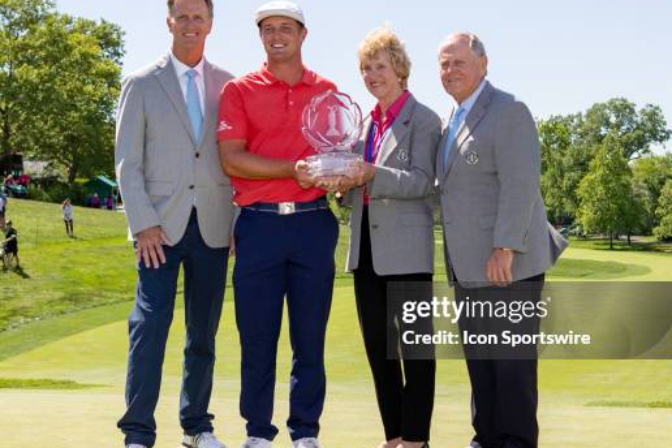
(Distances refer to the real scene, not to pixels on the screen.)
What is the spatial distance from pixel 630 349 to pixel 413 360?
16842 millimetres

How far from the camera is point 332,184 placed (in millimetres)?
5053

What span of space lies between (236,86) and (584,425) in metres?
3.24

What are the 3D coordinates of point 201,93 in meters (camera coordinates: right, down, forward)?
(-0.73, -0.71, 5.64)

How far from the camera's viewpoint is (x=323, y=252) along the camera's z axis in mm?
5460

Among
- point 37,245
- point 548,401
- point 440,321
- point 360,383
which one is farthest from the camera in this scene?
point 37,245

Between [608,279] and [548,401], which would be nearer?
[548,401]

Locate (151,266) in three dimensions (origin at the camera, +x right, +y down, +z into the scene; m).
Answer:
(-0.97, 0.22, 5.50)

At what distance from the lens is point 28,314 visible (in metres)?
28.4

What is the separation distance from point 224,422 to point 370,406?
1.70 meters

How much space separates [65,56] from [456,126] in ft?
240

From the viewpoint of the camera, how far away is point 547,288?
6.91m

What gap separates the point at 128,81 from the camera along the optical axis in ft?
18.3

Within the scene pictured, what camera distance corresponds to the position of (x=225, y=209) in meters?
5.59

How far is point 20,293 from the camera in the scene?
3164cm

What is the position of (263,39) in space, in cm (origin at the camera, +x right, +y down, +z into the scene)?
(-38, -96, 543)

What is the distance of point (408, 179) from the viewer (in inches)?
210

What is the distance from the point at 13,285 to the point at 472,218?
29.7 meters

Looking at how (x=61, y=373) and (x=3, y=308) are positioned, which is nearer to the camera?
(x=61, y=373)

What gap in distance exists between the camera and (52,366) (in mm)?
17950

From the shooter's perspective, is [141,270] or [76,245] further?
[76,245]

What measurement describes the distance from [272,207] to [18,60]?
72.7 m

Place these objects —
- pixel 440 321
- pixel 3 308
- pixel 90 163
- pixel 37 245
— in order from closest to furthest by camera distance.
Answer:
pixel 440 321 < pixel 3 308 < pixel 37 245 < pixel 90 163
